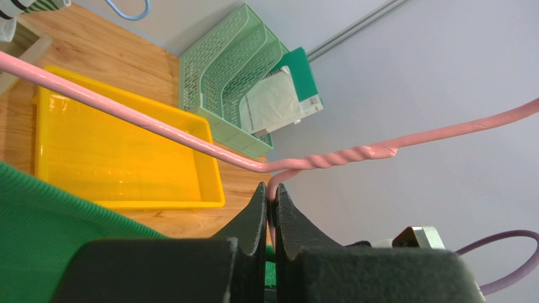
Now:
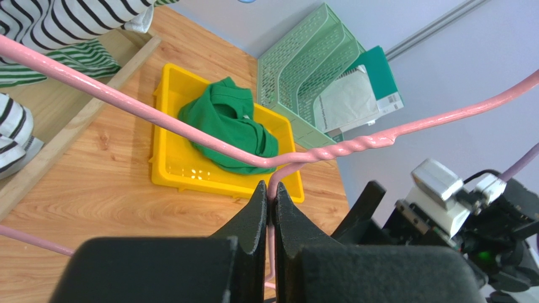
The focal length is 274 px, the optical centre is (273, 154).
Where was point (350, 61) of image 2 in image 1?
[275, 62]
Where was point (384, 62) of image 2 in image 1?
[306, 64]
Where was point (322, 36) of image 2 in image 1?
[245, 36]
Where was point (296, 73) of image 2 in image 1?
[220, 74]
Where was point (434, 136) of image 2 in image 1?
[352, 134]
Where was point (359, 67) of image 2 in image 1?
[283, 68]
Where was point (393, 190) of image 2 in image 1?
[318, 185]
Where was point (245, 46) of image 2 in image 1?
[164, 43]
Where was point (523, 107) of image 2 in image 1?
[420, 109]
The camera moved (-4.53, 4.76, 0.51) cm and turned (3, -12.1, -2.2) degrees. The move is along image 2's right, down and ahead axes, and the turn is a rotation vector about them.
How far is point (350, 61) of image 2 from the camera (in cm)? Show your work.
Same point in image 1: (275, 62)
Lens distortion: small
Without the rotation = (275, 62) rotated by (-3, 12.1, 2.2) degrees = (337, 77)
Parallax in y = 77 - 61 = 16 px
Pixels from centre = 77 - 154 = -77 px
Depth = (focal length × move down - pixels from centre × move ahead) / parallax = (274 × 4.76 - (-77) × 0.51) / 16 = (1304.24 - (-39.27)) / 16 = 1343.51 / 16 = 84.0 cm
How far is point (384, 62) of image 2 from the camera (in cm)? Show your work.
Same point in image 1: (306, 64)
Lens distortion: small
Without the rotation = (306, 64) rotated by (-3, 12.1, 2.2) degrees = (369, 78)
Parallax in y = 78 - 62 = 16 px
Pixels from centre = 78 - 154 = -76 px
Depth = (focal length × move down - pixels from centre × move ahead) / parallax = (274 × 4.76 - (-76) × 0.51) / 16 = (1304.24 - (-38.76)) / 16 = 1343 / 16 = 83.9 cm
